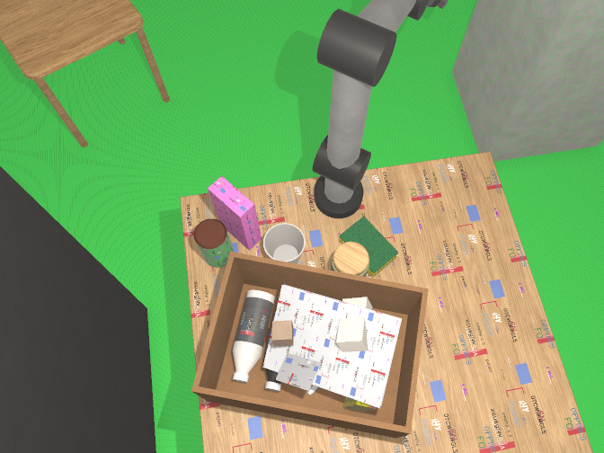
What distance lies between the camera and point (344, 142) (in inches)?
40.14

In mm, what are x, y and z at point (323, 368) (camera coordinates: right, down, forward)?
(40, 265, 1034)

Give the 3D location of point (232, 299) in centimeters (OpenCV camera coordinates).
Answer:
(-13.8, 14.6, 111.9)

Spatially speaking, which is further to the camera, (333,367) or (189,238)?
(189,238)

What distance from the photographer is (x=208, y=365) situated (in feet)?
3.312

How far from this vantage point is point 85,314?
142.3 cm

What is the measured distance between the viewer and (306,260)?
48.59 inches

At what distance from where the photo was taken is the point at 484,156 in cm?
133.4

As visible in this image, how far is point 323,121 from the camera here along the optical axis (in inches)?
93.16

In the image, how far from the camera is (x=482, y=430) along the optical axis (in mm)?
1087

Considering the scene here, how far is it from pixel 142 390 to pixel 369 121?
4.505ft

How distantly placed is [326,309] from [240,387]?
0.254m

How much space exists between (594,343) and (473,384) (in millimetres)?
1127

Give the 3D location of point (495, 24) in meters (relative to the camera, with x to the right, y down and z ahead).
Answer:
(0.698, -0.729, 1.959)

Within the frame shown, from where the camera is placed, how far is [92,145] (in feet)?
7.640

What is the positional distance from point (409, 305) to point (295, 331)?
0.239 metres

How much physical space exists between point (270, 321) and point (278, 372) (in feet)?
0.444

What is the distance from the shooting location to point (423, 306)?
3.329ft

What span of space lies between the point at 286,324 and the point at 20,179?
1683mm
